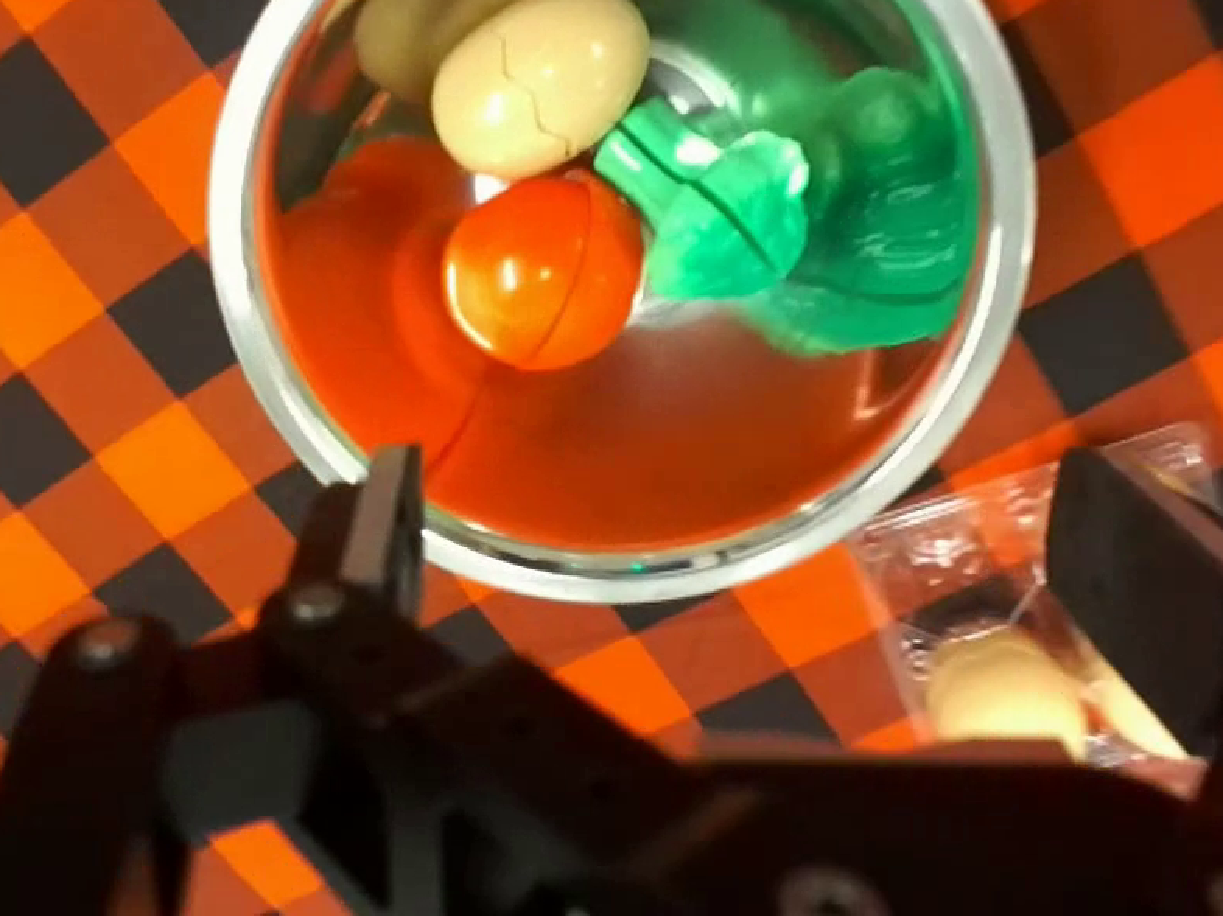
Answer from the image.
To grasp the tan oval egg, the gripper must open about 4.4 cm.
To grasp the round red-orange toy @ (539, 272), the gripper must open about 5.9 cm.
The estimate for the length of the tan oval egg is 6.4 cm.
The z-distance from the camera to the tan oval egg is 30.3 cm.
Seen from the camera, the green stalked toy @ (733, 223) lies at a depth of 30.9 cm.
